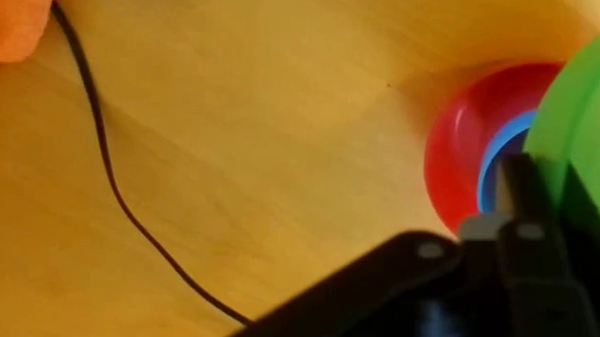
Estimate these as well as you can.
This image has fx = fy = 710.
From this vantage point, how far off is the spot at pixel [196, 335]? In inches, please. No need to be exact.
20 inches.
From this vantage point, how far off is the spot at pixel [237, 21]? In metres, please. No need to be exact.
0.41 metres.
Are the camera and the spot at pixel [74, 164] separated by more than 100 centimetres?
No.
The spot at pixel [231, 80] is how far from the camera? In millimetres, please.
425 millimetres.
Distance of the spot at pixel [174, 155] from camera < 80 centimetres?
Yes.
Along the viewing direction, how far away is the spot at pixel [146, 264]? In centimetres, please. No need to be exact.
49 centimetres.
